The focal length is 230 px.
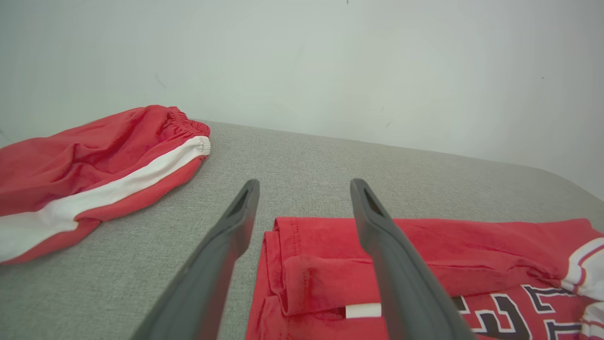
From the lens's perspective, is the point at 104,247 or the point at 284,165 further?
the point at 284,165

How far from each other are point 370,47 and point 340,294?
1.669 feet

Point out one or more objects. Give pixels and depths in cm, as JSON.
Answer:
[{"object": "white label", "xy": [364, 310], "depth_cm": 14.8}]

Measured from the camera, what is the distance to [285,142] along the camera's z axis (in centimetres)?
35.7

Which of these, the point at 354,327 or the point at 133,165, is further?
the point at 133,165

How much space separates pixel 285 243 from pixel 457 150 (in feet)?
2.143

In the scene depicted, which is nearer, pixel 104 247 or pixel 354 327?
pixel 354 327

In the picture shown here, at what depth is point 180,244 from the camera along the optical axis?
0.178m

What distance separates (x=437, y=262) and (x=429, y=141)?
1.713 feet

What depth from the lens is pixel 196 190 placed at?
9.06 inches

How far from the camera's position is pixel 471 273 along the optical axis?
17.3 centimetres

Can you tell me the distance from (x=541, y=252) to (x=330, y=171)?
227mm

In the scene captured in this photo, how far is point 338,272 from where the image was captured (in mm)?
147

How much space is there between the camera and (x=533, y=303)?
17.8cm

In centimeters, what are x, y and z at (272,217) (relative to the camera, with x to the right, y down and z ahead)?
(-2.5, 5.0, 21.5)

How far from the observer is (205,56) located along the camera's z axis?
493mm

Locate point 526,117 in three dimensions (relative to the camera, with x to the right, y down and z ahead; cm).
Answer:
(62.2, -12.4, 60.6)

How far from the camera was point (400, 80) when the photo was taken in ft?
1.775
